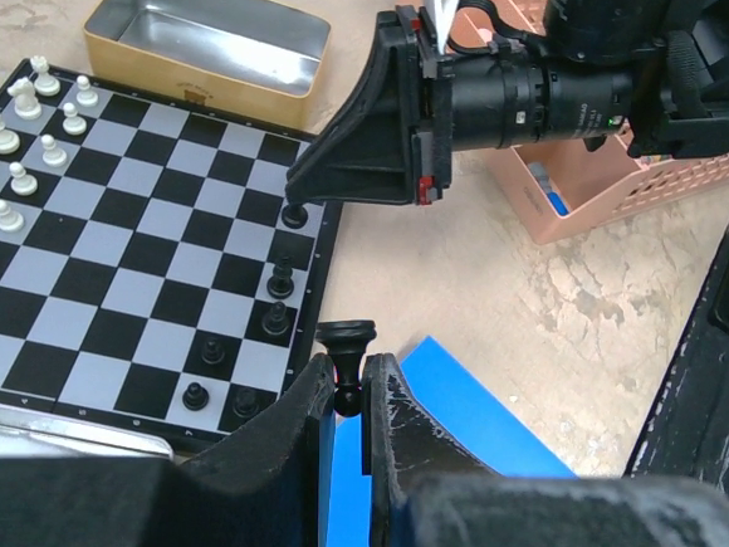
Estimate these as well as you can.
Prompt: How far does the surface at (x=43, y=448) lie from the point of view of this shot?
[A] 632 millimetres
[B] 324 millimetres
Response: [B] 324 millimetres

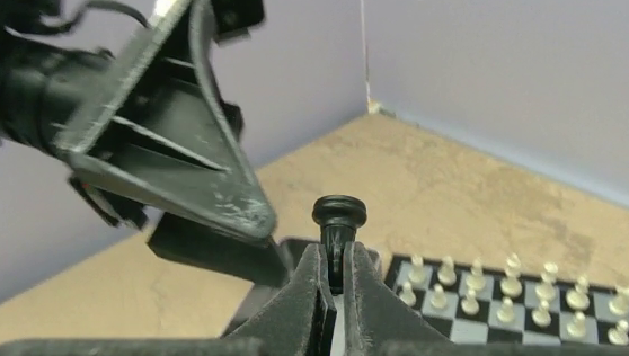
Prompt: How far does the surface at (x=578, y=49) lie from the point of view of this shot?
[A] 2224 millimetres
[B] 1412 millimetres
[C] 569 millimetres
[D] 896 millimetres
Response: [C] 569 millimetres

